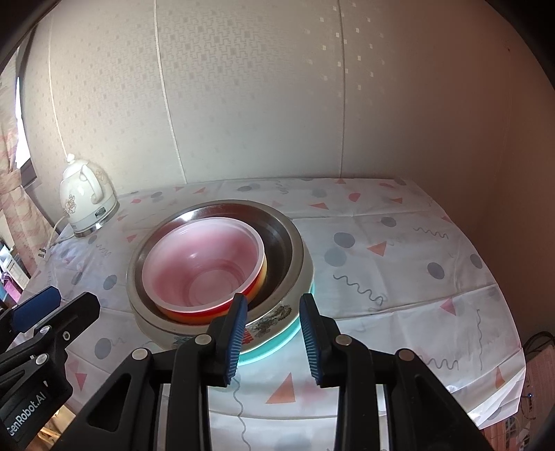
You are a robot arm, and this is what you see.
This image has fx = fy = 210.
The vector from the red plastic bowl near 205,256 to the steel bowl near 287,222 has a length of 9.9 centimetres.
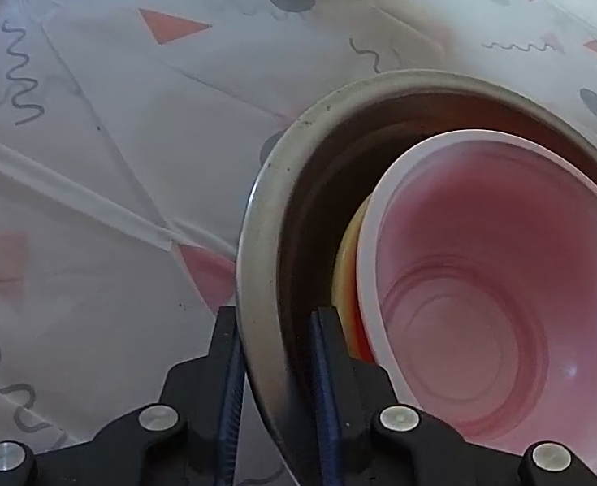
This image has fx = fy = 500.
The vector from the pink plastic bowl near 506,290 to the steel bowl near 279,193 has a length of 10.2 centimetres.
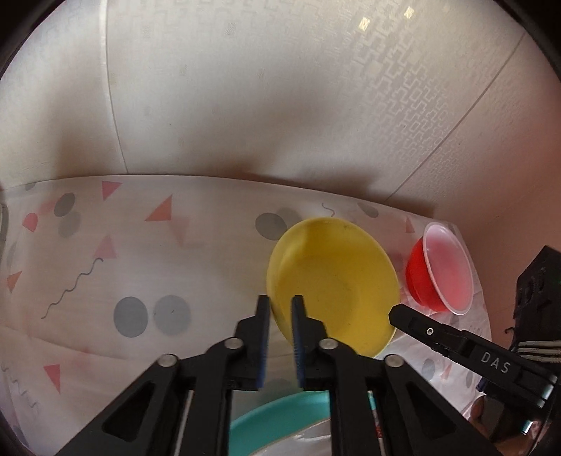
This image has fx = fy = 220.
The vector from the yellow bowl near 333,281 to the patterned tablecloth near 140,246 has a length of 16.8 centimetres.
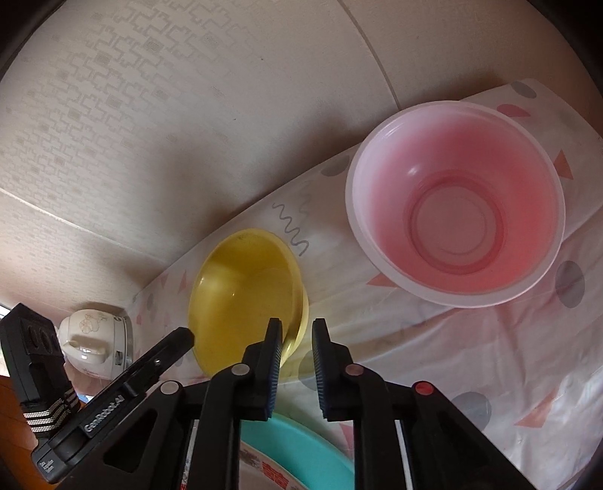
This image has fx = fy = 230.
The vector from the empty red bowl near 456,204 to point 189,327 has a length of 22.2 centimetres.
